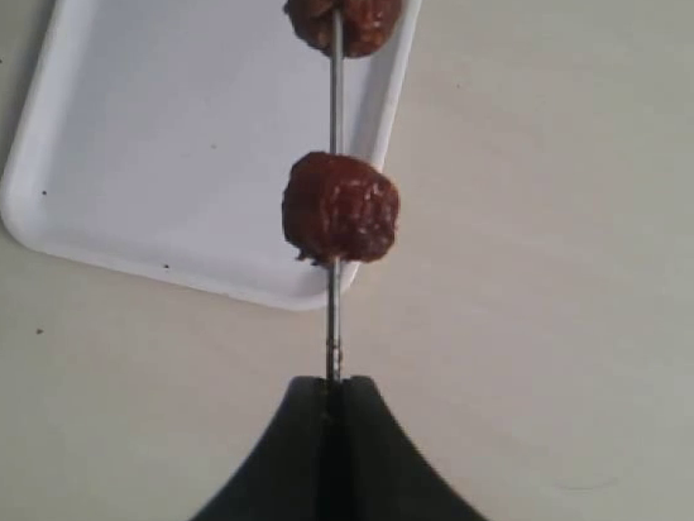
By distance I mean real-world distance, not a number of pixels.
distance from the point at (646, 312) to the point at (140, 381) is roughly 25.1cm
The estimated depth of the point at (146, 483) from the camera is 31.2cm.
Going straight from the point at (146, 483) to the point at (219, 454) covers 4.0cm.
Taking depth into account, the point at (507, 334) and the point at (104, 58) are 25.8cm apart.
